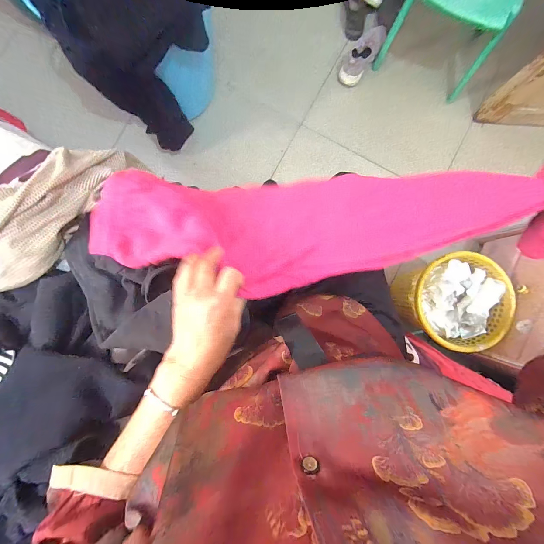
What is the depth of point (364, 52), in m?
0.936
